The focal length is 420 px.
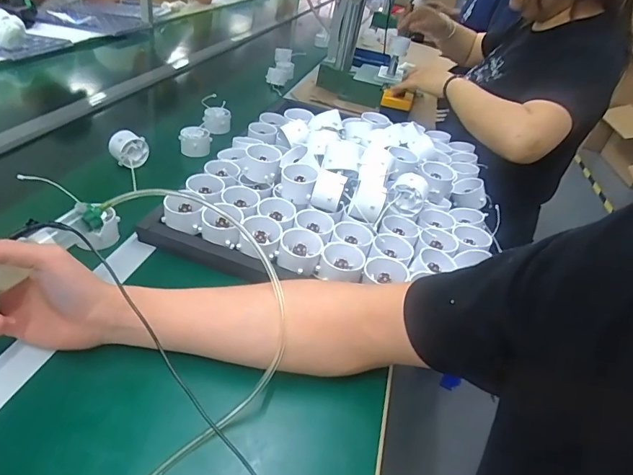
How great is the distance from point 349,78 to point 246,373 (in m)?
0.80

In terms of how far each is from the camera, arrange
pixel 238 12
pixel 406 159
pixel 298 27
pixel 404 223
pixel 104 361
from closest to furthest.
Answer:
pixel 104 361 < pixel 404 223 < pixel 406 159 < pixel 298 27 < pixel 238 12

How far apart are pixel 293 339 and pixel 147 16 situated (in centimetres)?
150.6

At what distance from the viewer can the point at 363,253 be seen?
1.645 feet

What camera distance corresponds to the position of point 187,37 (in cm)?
187.8

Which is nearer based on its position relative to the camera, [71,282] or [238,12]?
[71,282]

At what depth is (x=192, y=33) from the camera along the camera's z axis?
1.87 metres

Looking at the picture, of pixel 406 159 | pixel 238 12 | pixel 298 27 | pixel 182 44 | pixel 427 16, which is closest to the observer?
pixel 406 159

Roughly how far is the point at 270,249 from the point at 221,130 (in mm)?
404

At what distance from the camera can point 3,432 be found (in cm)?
31.1

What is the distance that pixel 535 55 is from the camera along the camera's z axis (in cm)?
89.0

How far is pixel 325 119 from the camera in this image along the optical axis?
2.268ft

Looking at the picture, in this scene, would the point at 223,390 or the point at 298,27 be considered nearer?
the point at 223,390

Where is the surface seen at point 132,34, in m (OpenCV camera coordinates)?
(-0.616, -0.680, 1.346)

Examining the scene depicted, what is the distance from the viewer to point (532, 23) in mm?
912

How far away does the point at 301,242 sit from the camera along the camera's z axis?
0.51 m

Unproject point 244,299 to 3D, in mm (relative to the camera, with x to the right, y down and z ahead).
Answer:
(-68, 58, 394)

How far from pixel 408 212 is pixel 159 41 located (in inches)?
68.40

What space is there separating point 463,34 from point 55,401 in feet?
3.75

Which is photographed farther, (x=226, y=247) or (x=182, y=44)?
(x=182, y=44)

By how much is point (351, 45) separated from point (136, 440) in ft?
3.30

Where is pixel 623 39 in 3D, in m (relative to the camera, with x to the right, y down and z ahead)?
(0.606, -0.393, 0.865)

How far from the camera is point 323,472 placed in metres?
0.34
